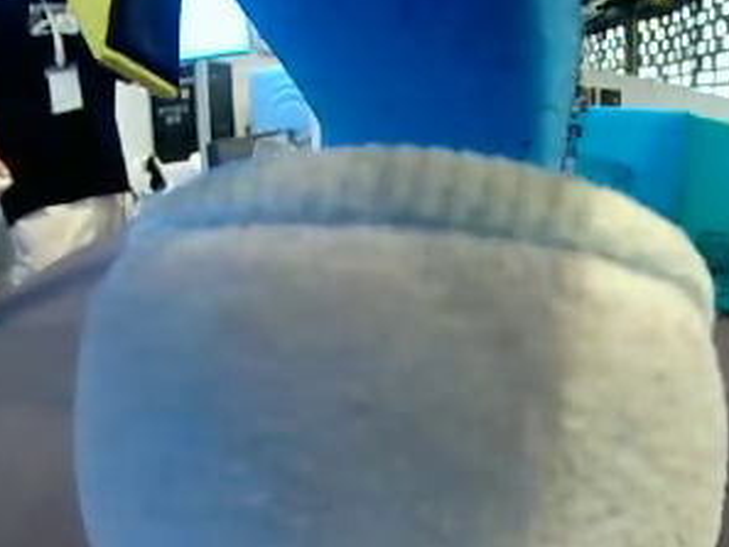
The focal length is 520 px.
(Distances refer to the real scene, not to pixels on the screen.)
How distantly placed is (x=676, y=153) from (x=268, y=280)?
1.136 feet

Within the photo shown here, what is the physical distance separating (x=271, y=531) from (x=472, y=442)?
17mm

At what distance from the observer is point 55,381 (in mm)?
275

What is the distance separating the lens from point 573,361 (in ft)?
0.117

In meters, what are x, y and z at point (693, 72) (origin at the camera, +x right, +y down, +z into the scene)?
(4.128, -2.917, 5.466)

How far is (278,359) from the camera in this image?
37 millimetres

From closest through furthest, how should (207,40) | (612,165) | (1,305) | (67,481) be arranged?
(67,481)
(612,165)
(1,305)
(207,40)

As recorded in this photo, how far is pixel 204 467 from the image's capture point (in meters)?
0.037

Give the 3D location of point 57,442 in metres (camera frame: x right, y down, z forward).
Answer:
(-0.152, 0.073, 0.211)

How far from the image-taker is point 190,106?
4076mm

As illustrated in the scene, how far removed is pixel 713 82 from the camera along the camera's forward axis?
527.2cm

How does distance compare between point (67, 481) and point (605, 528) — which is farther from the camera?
point (67, 481)

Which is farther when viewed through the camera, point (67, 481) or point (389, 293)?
point (67, 481)

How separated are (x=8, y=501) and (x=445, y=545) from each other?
8.77 inches

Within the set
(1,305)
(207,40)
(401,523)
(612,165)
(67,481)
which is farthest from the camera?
(207,40)

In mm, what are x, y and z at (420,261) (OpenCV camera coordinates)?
(4, -1, 37)

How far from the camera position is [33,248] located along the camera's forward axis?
979mm

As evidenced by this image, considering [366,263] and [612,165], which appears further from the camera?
[612,165]

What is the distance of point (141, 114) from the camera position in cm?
405.4

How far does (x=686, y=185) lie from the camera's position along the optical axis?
29.2 centimetres

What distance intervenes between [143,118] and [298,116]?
72.39 inches
